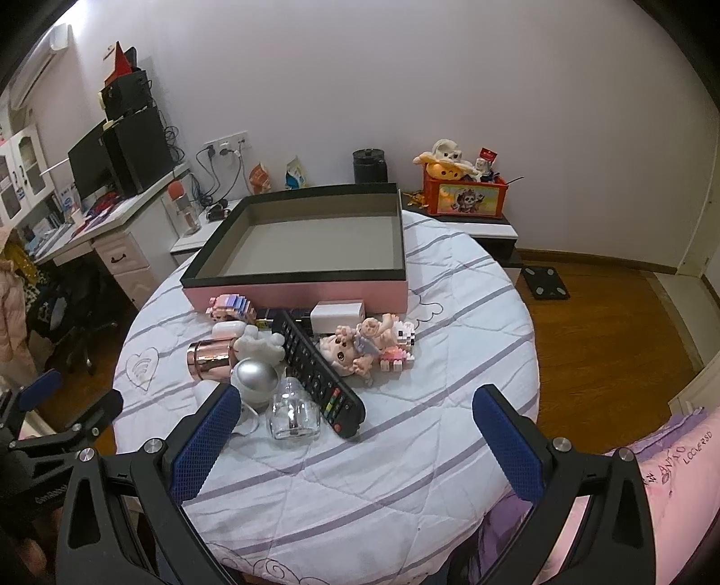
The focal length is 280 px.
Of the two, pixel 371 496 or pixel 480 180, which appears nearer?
pixel 371 496

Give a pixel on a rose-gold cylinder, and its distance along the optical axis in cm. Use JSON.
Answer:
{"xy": [211, 357], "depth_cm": 24.9}

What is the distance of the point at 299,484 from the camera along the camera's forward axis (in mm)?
193

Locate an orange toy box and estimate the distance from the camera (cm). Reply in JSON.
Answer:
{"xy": [465, 195], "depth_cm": 96.1}

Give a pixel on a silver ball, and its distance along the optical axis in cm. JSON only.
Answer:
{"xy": [256, 380], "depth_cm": 23.5}

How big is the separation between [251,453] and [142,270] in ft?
3.669

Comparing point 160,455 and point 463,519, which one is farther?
point 463,519

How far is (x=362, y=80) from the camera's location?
2.758ft

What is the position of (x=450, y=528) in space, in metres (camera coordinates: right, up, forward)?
(0.075, -0.172, 0.157)

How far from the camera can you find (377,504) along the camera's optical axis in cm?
17.8

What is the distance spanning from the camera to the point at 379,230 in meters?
0.426

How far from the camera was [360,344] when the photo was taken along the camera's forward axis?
0.244 m

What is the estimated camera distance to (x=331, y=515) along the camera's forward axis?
174 mm

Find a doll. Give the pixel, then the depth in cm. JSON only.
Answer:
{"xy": [355, 348], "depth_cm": 24.9}

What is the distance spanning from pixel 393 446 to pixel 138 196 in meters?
1.283

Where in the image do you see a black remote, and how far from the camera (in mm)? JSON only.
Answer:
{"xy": [317, 371], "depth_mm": 239}

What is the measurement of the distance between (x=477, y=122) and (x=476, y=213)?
0.431 meters

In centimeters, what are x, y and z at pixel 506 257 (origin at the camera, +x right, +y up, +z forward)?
(62.7, 21.0, 101.1)

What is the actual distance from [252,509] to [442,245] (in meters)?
0.395

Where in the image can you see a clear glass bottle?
[293, 412]

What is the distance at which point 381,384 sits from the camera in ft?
0.836

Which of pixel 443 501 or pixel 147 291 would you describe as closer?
pixel 443 501

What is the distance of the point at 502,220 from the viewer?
99.9cm
